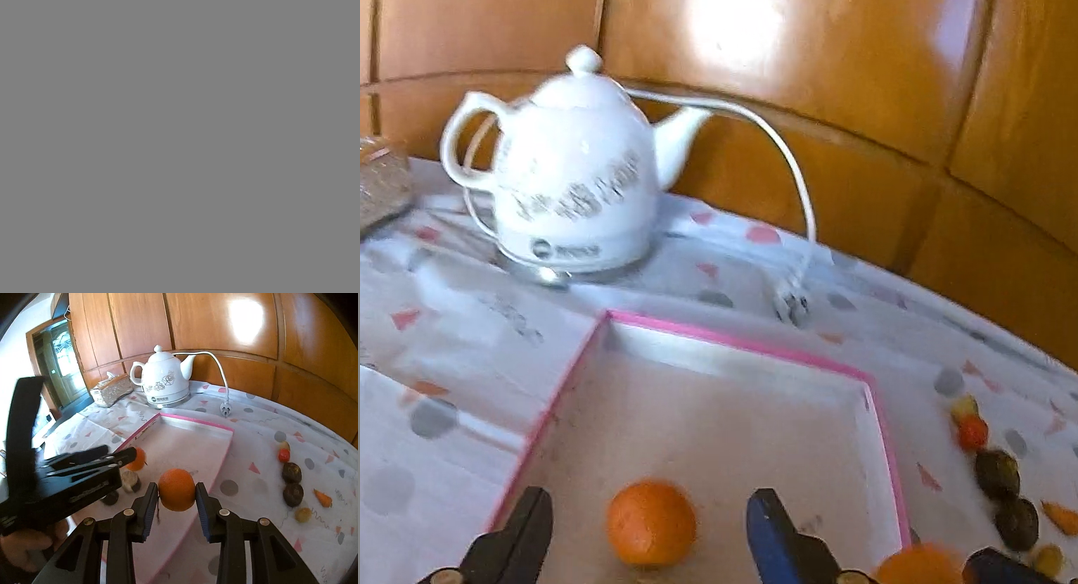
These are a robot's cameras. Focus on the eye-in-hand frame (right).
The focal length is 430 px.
<question>Which is closer: point (882,511), the white kettle at pixel (581,179)?</question>
<answer>Point (882,511).</answer>
<question>how far away is point (949,495) from the camera in this shot
I need it in cm.</question>
<answer>24.4 centimetres.</answer>
<question>How far does the orange at pixel (652,522) lie from the point of view of this shot, in cm?</question>
<answer>14.3 centimetres.</answer>
<question>camera to point (432,51) distance pls
I need it in cm.</question>
<answer>42.2 centimetres.</answer>
<question>Estimate the distance between the camera and the shallow pink-rimmed tray at pixel (721,340). I need it in cm.</question>
<answer>27.8 centimetres.</answer>
<question>How far away from the viewer does point (499,430) sit, in cm?</question>
<answer>20.2 centimetres.</answer>
